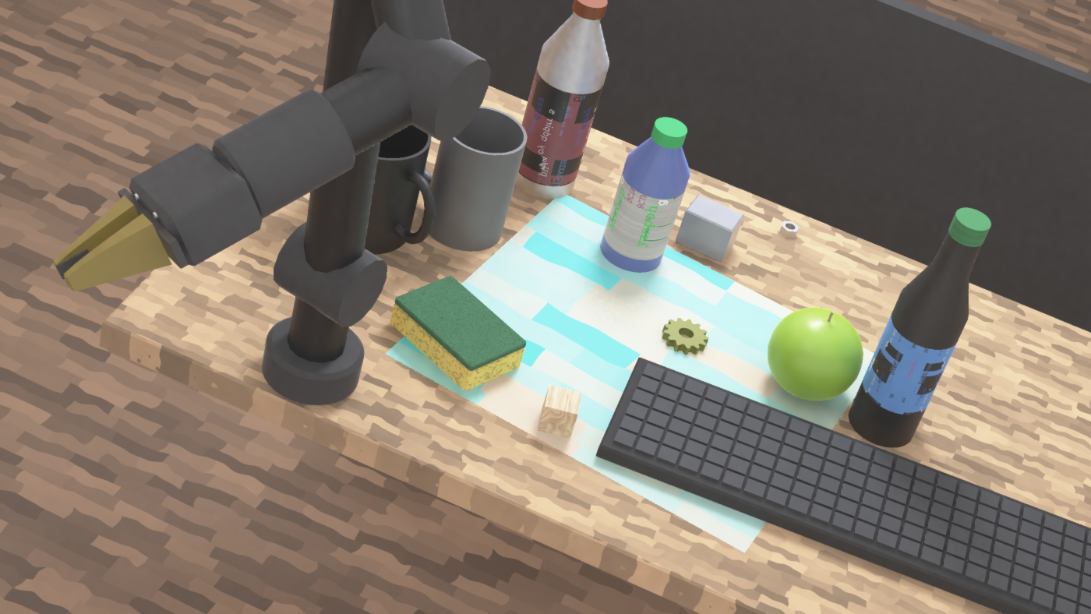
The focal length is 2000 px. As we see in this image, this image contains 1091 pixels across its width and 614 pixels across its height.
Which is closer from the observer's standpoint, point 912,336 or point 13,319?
point 912,336

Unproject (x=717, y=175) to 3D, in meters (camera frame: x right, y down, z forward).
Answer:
(0.193, -0.147, 2.240)

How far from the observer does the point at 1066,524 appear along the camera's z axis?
1.691 meters

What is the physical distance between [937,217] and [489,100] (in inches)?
20.34

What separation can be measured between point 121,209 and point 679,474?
0.562 m

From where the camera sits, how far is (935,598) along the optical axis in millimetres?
1609

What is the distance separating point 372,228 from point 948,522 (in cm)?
55.8

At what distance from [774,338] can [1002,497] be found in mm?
237

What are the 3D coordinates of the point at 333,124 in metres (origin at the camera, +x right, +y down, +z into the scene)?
(-0.135, -0.117, 1.278)

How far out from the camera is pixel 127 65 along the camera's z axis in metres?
3.131

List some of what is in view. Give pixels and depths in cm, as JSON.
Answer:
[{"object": "sponge", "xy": [457, 333], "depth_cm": 168.2}, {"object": "mug", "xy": [476, 181], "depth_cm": 177.1}]

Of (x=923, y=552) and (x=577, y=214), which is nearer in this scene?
(x=923, y=552)

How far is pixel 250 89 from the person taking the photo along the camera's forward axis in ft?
10.359

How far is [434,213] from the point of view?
1.740m

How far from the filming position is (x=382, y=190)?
5.709ft

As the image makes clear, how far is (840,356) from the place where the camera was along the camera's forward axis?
5.636 feet

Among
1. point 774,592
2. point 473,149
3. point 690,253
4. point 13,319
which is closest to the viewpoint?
point 774,592

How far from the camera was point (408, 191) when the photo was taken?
5.767ft
